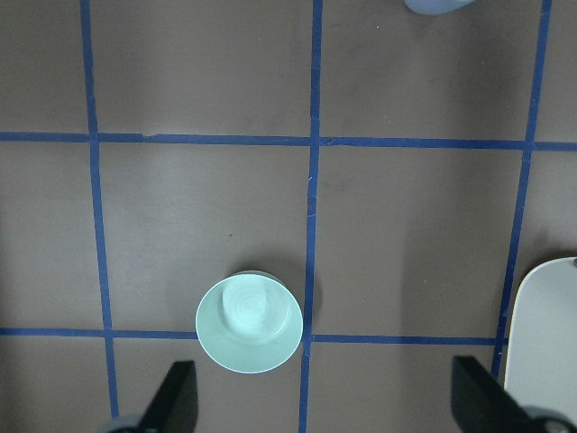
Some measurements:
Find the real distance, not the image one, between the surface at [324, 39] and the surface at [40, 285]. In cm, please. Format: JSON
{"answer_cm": 43.9}

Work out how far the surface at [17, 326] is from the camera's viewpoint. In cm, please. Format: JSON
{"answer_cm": 51.6}

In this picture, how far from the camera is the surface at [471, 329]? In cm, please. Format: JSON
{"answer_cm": 51.2}

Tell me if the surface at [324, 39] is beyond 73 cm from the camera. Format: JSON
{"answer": false}

